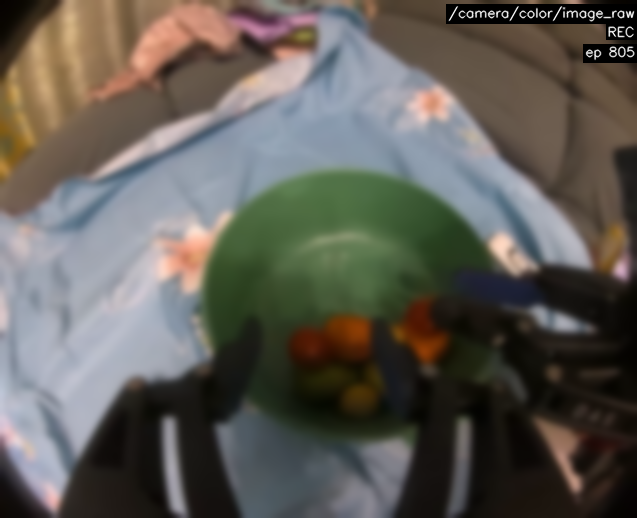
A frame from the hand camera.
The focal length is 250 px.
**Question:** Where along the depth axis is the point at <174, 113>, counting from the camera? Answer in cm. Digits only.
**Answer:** 38

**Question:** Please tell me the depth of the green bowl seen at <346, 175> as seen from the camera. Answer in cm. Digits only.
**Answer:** 21

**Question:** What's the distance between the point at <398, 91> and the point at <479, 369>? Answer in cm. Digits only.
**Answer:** 60

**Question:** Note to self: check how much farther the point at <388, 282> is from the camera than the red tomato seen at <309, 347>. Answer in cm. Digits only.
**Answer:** 7

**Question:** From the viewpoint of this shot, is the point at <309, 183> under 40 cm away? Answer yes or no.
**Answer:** yes

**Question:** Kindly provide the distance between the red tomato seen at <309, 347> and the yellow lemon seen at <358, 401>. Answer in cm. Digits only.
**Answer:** 5

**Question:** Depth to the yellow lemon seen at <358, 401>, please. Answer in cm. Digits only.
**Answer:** 14

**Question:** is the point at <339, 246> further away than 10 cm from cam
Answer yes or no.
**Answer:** yes

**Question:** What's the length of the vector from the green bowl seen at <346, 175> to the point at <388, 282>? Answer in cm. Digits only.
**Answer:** 11

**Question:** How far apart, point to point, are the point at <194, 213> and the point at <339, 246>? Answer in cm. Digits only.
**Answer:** 19

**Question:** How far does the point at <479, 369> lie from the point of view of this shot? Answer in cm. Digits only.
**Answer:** 11

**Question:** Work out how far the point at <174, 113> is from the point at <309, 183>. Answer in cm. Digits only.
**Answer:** 42

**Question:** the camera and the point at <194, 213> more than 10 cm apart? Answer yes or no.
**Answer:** yes

